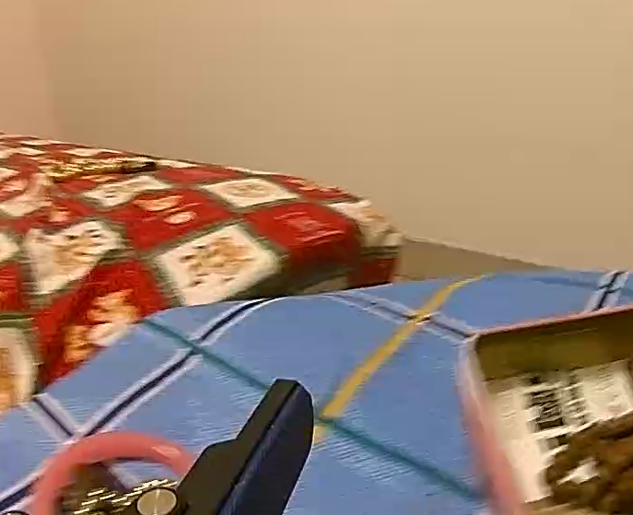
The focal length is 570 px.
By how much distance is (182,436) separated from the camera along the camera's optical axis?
9.02 inches

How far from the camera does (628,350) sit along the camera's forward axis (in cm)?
21.8

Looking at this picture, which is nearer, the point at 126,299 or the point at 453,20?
the point at 126,299

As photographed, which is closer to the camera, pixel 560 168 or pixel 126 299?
pixel 126 299

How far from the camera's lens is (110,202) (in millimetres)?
493

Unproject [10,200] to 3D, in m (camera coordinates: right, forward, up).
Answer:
(-0.338, 0.548, 0.055)

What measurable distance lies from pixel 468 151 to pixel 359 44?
0.378m

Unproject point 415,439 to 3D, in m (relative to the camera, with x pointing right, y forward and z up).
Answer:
(0.037, 0.219, -0.074)

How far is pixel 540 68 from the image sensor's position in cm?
111.8

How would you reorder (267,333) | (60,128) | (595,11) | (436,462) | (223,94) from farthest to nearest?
(60,128) → (223,94) → (595,11) → (267,333) → (436,462)

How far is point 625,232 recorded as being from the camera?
1.177 m

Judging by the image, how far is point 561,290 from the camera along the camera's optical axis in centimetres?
29.1

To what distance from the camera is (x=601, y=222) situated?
119.8 cm

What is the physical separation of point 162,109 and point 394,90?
2.754 ft

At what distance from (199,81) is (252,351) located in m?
1.527

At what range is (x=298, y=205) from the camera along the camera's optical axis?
51.6 centimetres

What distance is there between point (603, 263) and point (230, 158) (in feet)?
3.637

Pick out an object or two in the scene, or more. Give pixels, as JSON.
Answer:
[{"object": "pink bangle", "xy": [109, 456]}]
